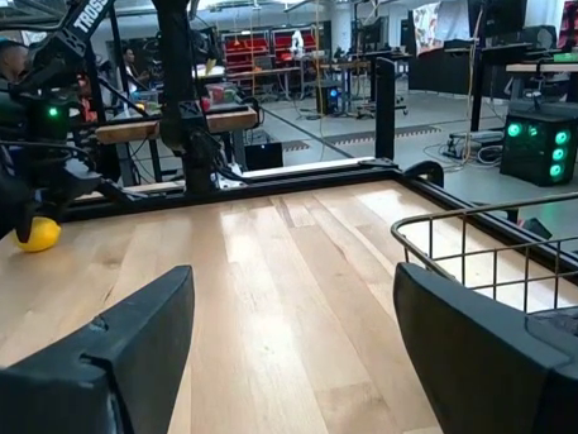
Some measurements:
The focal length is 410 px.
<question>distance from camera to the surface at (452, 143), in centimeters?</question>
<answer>roughly 431.9 centimeters</answer>
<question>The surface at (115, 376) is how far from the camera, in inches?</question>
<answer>roughly 2.4 inches</answer>
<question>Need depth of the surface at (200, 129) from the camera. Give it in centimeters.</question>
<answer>roughly 69.3 centimeters</answer>
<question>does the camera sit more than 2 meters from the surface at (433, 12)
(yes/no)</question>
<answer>yes</answer>
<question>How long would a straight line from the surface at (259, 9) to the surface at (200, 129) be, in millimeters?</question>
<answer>roughly 4266 millimeters</answer>
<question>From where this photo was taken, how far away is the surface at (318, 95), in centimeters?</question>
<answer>roughly 463.9 centimeters</answer>
